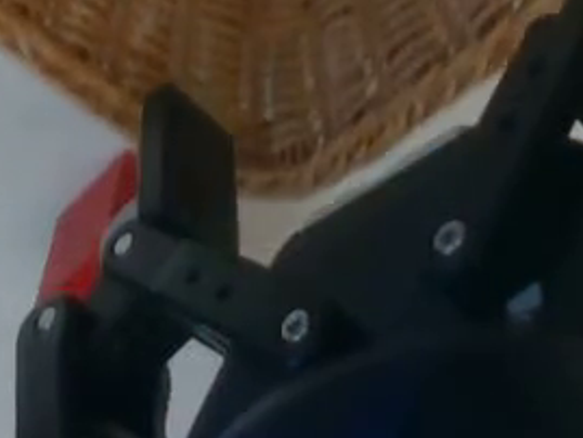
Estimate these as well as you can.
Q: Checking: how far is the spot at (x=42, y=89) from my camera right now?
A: 463 millimeters
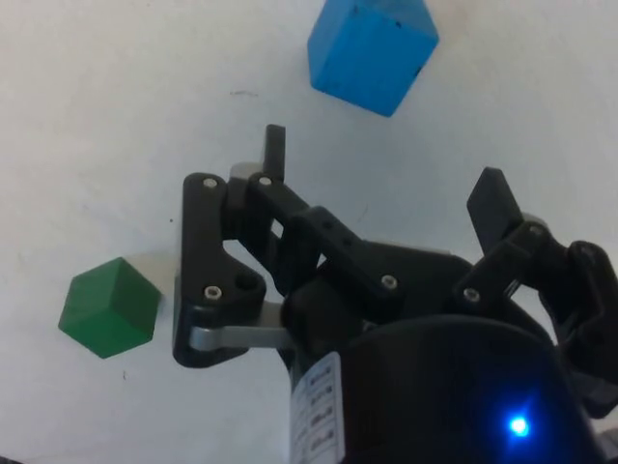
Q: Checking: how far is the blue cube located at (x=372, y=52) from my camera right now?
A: 294 millimeters
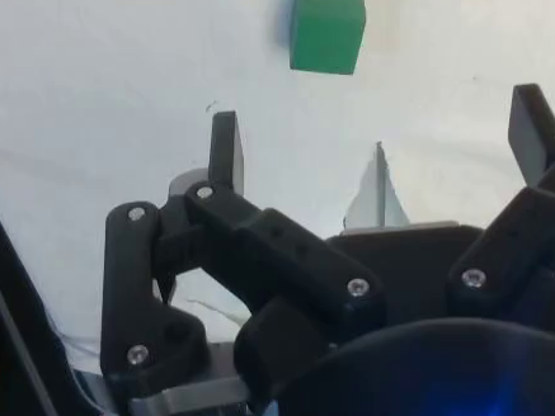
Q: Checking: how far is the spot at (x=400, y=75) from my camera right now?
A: 646 millimeters
